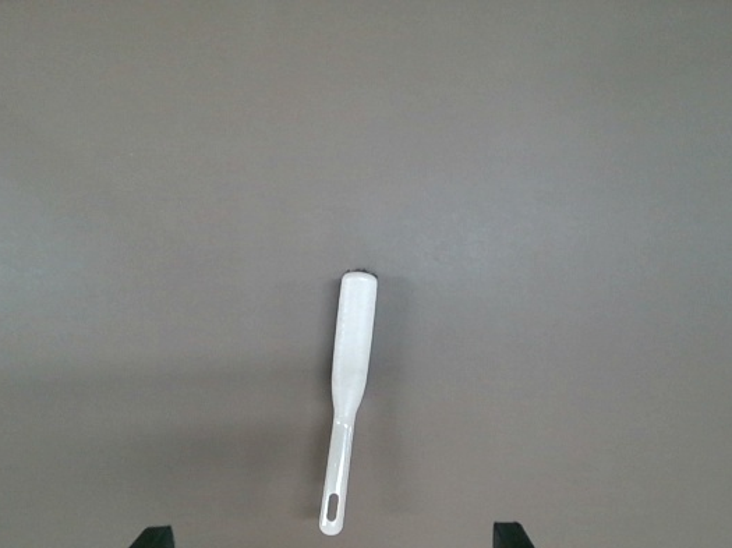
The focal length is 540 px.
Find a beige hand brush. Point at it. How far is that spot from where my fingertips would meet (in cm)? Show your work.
Where the fingertips would meet: at (334, 533), depth ≈ 16.4 cm
Beige hand brush: at (346, 399), depth ≈ 58.0 cm
Forward = object depth − fingertip depth = 58.0 − 16.4 = 41.6 cm
Right of the fingertips ≈ -1.5 cm
Down from the fingertips ≈ 0.7 cm
Total distance = √(forward² + right² + down²) = √(41.6² + (-1.5)² + 0.7²) = 41.6 cm
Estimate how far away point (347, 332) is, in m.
0.572
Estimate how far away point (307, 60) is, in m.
0.589
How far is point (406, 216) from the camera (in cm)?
60.6
